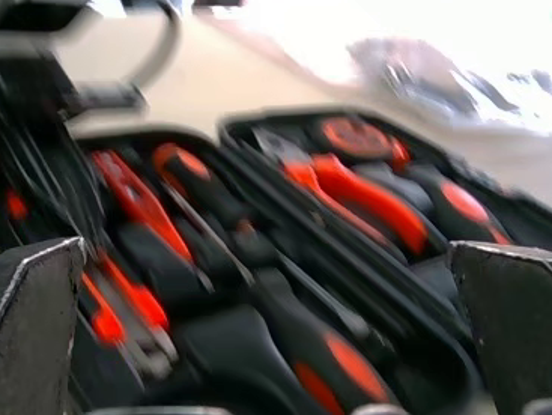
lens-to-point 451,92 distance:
21.1 inches
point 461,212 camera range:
13.4 inches
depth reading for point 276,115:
16.9 inches
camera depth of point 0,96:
9.7 inches
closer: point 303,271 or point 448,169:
point 303,271
